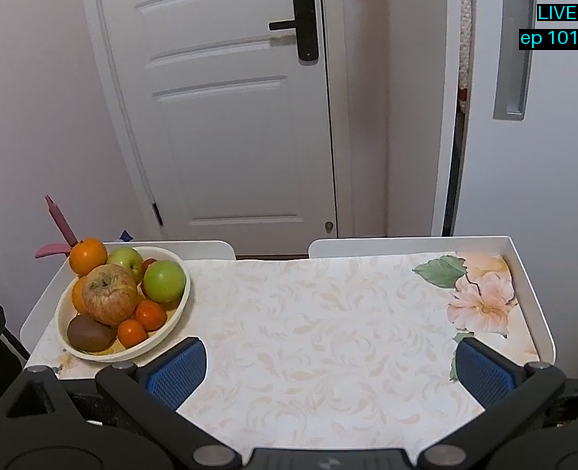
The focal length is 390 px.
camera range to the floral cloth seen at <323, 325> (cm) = 45.4
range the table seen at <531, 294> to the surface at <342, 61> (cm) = 102.1
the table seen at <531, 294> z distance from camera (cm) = 39.5
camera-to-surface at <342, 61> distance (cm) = 118.8
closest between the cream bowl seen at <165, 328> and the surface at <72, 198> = cream bowl seen at <165, 328>
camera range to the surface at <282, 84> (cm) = 126.8
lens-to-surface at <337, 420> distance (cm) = 35.4
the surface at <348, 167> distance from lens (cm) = 143.0
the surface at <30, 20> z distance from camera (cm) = 87.8
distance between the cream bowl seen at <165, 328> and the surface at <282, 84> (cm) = 104.3
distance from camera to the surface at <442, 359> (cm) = 39.0
